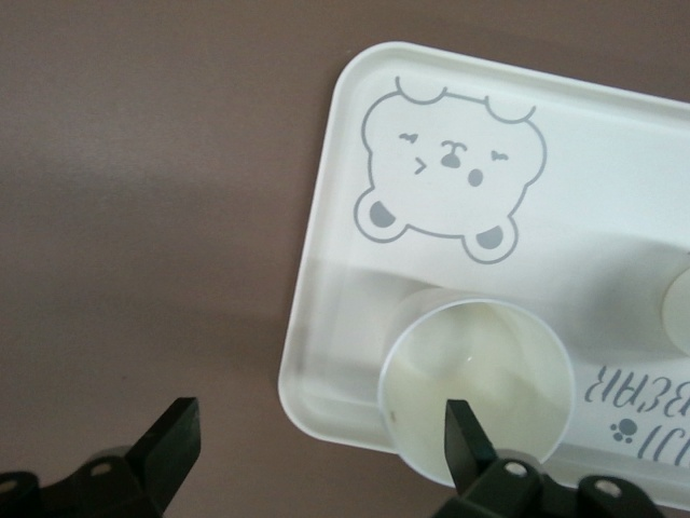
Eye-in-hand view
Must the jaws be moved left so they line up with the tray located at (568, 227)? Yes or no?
no
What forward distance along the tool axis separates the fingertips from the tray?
To be level with the tray, the gripper must still advance 7.9 cm.
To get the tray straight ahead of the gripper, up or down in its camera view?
To point straight at the tray, the robot's hand shifts in its camera picture up.
